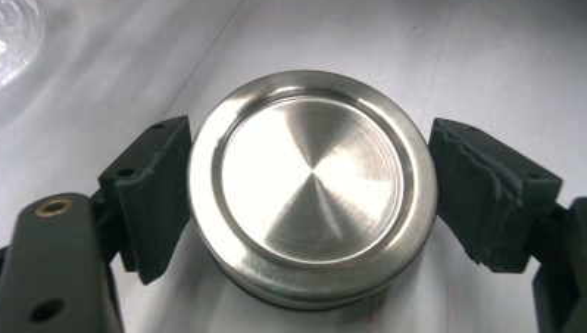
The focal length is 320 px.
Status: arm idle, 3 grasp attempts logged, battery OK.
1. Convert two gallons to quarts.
8 quarts
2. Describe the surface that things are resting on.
It is a flat, whitish surface with a few faint lines across it.
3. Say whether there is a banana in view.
No, there isn't.
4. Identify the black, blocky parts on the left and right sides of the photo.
A gripper's fingers
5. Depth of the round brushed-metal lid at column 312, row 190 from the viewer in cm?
8.3 cm
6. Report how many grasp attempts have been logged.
3 grasp attempts
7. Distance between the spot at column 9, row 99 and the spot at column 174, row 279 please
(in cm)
9.9 cm
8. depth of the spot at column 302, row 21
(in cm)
14.3 cm
